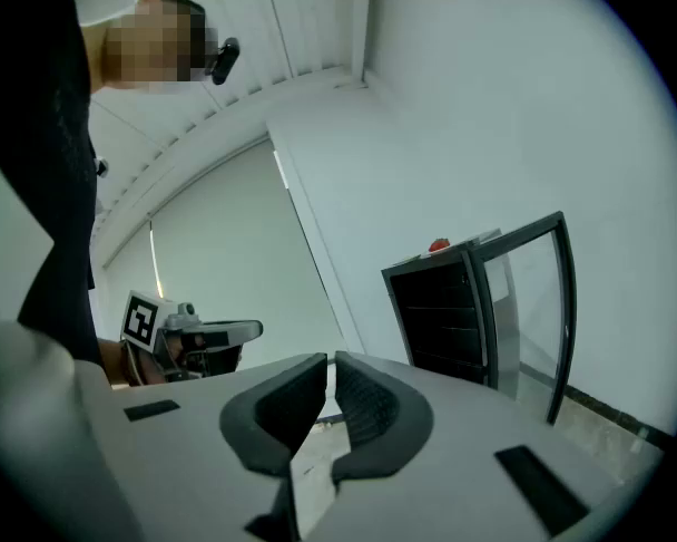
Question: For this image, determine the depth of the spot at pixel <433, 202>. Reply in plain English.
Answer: The depth is 42.8 inches.

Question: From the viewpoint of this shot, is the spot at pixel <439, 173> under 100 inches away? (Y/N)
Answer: Y.

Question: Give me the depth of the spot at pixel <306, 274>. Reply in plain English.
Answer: Approximately 49.1 inches.

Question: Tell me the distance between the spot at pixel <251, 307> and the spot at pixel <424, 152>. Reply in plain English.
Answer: approx 72.7 inches

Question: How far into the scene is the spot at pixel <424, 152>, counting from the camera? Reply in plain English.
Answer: 41.6 inches.

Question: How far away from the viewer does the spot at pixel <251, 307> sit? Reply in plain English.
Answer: Estimated at 49.9 inches.

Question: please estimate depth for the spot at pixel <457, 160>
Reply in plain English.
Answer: The spot at pixel <457, 160> sits about 34.5 inches away.

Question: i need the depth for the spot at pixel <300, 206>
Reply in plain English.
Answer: Maybe 44.6 inches.

